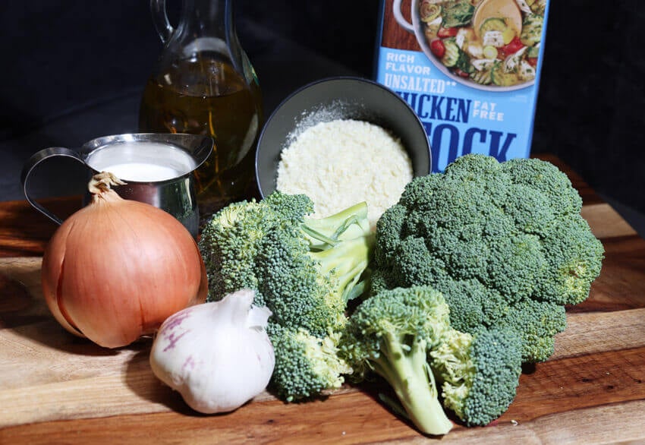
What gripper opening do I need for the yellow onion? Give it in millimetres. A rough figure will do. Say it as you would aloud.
eighty-eight millimetres
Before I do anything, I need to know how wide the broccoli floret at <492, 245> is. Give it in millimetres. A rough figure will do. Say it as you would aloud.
one hundred nineteen millimetres
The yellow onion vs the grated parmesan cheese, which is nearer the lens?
the yellow onion
